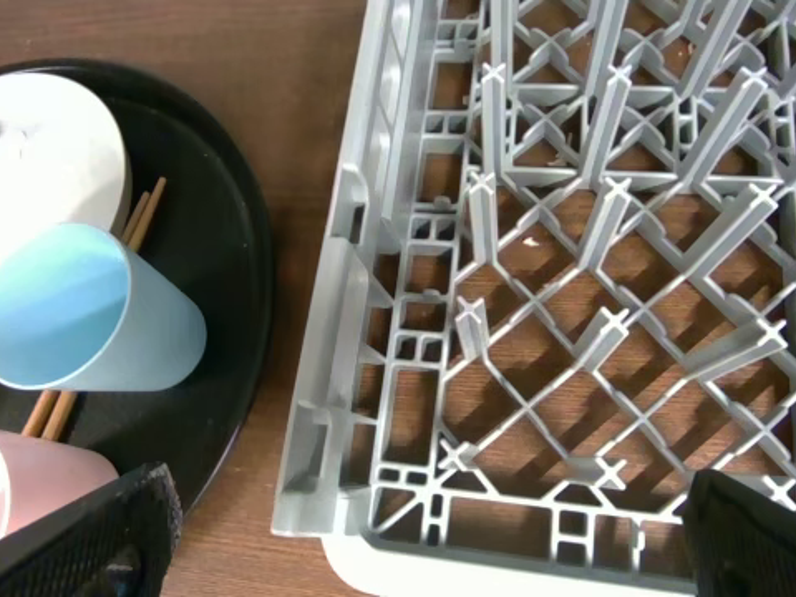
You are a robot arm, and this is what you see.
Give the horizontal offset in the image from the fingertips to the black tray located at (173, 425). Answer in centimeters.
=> 14.3cm to the left.
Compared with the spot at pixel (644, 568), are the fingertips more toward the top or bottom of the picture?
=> Top.
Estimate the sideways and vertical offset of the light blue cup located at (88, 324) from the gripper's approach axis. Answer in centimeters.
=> 18.2cm to the left, 6.0cm down.
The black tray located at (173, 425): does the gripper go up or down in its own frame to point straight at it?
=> Down.
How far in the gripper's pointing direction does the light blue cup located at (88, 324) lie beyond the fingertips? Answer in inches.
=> ~7.1in.
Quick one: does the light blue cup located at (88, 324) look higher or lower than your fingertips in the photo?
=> Higher.
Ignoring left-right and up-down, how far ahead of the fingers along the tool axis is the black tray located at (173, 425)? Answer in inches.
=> ~6.7in.
